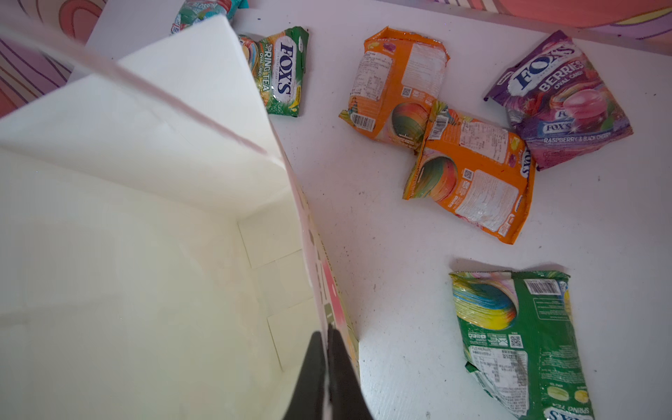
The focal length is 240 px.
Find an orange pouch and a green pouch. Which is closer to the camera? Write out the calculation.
Orange pouch: pixel (404, 60), depth ≈ 31.7 cm
Green pouch: pixel (514, 309), depth ≈ 26.4 cm
Compare the depths: 26.4 < 31.7
Answer: green pouch
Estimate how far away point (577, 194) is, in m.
0.300
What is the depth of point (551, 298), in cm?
26.8
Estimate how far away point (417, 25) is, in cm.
37.4
